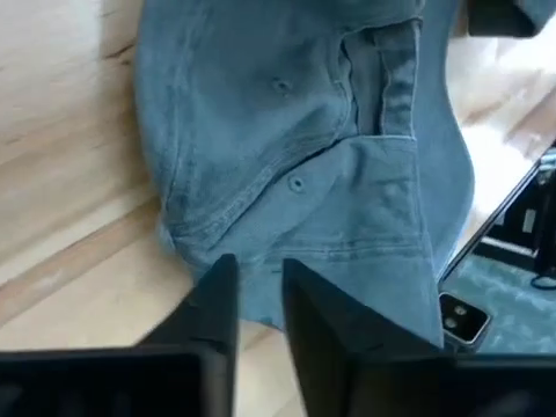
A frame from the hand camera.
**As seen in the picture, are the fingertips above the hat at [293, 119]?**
no

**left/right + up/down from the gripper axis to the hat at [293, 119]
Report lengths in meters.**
right: 0.013, up: 0.038

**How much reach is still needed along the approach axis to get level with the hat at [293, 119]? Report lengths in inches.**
2.4

